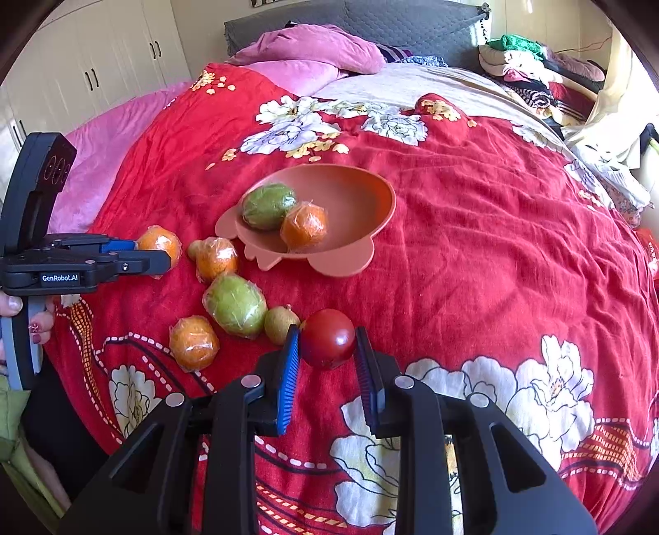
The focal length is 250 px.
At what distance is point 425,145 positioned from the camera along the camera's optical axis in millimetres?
308

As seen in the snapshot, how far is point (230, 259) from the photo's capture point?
0.20 m

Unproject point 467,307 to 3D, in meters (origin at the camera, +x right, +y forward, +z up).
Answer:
(0.091, 0.143, -0.023)

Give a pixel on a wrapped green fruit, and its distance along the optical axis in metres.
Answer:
(235, 305), 0.162 metres

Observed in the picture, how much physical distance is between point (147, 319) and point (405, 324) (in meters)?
0.21

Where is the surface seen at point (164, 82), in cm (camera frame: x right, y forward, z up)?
(-168.5, 165.7, 197.4)

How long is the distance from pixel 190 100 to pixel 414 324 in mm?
539

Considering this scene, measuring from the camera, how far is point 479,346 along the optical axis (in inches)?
4.94

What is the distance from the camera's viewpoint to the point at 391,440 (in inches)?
4.42

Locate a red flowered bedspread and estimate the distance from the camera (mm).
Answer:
(494, 247), 173 mm

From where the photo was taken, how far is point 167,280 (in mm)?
210

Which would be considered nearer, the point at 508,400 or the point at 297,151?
the point at 508,400

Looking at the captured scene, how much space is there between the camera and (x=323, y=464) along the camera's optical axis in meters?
0.11

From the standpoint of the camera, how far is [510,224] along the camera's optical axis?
0.18 m

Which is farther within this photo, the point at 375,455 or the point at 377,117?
the point at 377,117

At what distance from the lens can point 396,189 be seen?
0.802ft

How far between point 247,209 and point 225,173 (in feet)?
0.45

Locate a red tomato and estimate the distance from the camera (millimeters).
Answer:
[328,338], 109 millimeters

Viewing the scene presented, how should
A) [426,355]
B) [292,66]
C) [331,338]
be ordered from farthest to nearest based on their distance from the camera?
1. [292,66]
2. [426,355]
3. [331,338]

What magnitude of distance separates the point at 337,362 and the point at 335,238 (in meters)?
0.12
